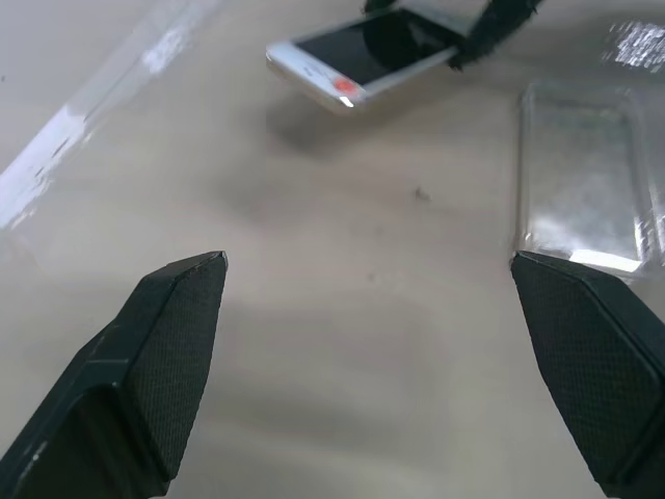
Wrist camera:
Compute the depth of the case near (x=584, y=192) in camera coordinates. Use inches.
From the viewpoint of this photo, the case near (x=584, y=192) is 7.7 inches away.

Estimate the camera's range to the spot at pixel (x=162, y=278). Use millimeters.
The distance between the lens and the spot at pixel (x=162, y=278) is 76 millimeters.

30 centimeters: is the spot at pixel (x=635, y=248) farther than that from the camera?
nope

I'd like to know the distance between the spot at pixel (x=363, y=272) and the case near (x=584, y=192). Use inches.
The spot at pixel (x=363, y=272) and the case near (x=584, y=192) are 4.6 inches apart.

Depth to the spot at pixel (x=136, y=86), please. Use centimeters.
Measured from the camera, the spot at pixel (x=136, y=86) is 25.4 centimeters away.

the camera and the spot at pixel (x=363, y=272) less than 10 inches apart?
yep

